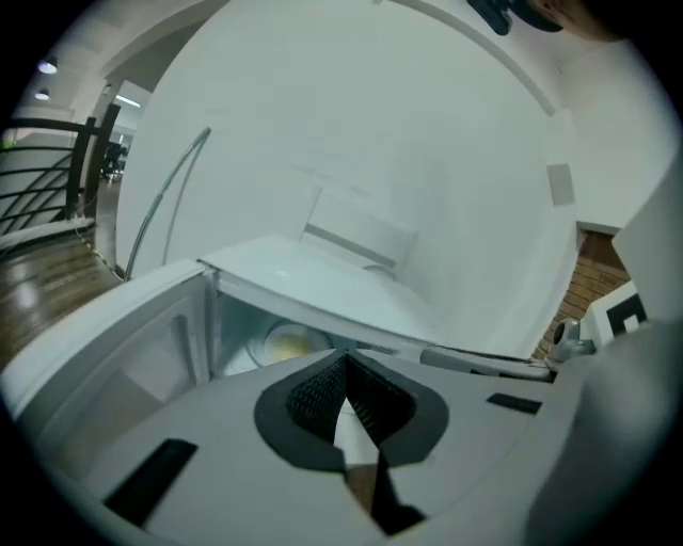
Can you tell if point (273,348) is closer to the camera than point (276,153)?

Yep

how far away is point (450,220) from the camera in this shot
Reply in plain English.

About 0.490 m.

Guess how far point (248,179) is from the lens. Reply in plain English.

I'd say 0.438 m.

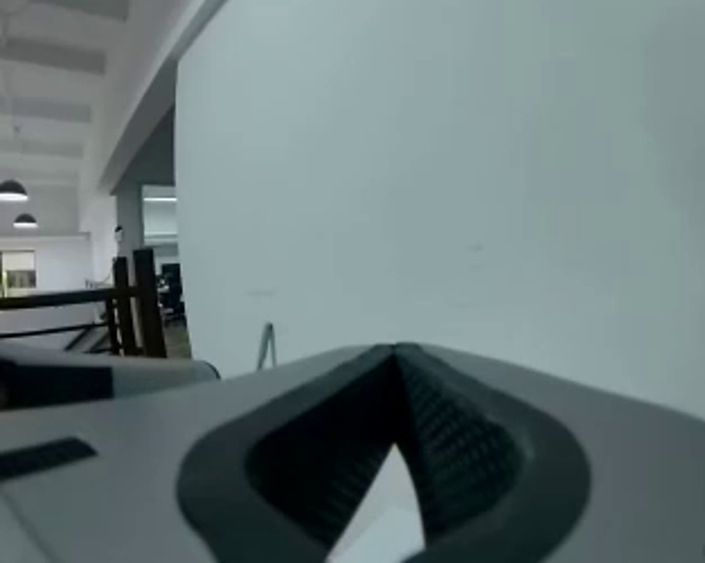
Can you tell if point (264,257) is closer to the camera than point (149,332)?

Yep

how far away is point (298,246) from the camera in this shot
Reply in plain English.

About 0.779 m.

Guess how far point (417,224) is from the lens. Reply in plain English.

I'd say 0.541 m.

